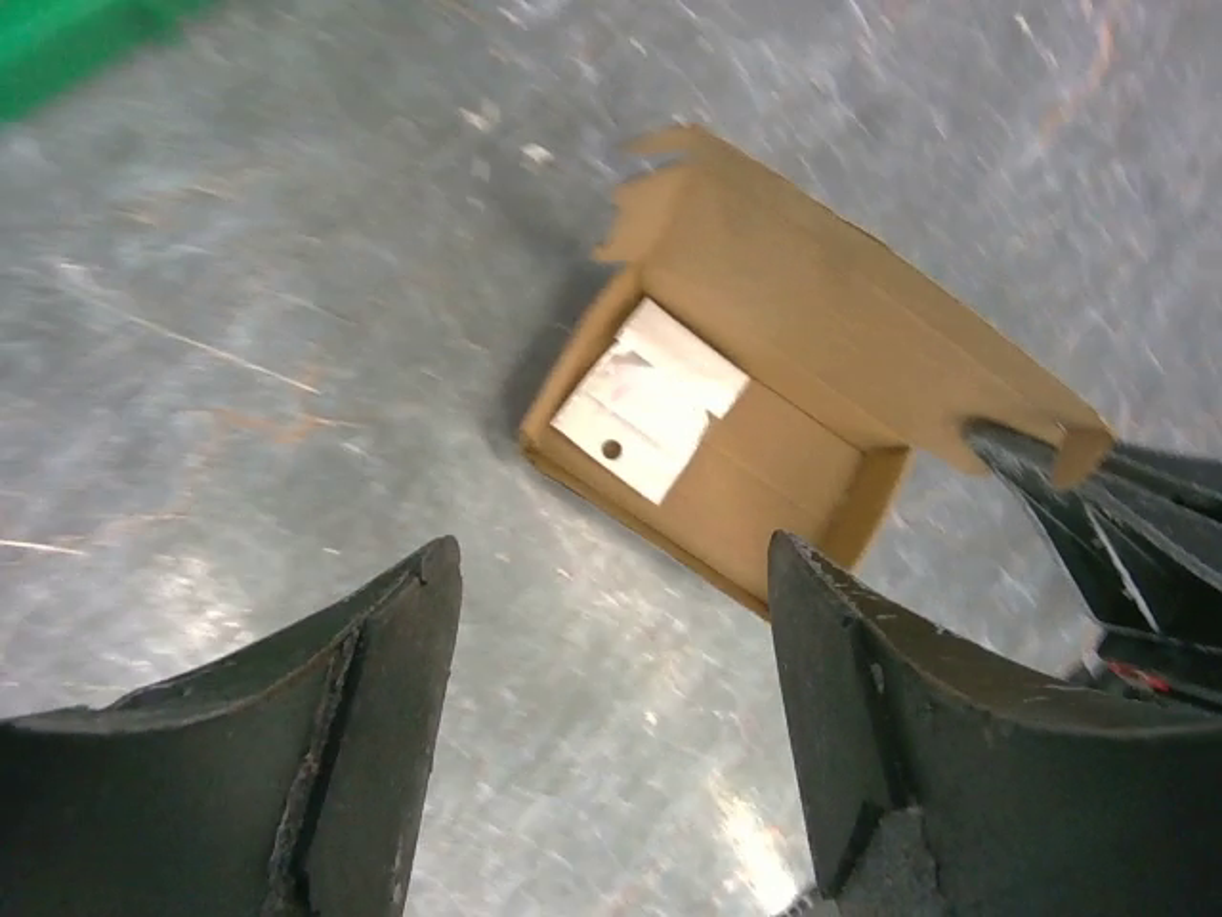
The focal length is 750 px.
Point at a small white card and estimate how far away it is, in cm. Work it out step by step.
Location: (638, 411)
Endpoints: (602, 466), (698, 339)
Apparent size = √((698 − 602)² + (466 − 339)²) = 159 px
Real size ≈ 6.3 cm
Distance from the camera = focal length × real size / apparent size = 750 × 6.3 / 159 = 29.7 cm
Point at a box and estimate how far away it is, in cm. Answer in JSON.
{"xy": [867, 363], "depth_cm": 24.3}
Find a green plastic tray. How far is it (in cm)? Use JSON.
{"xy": [58, 42], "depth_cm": 19.3}
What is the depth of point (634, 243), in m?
0.249
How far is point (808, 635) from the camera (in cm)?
11.8
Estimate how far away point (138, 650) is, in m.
0.248
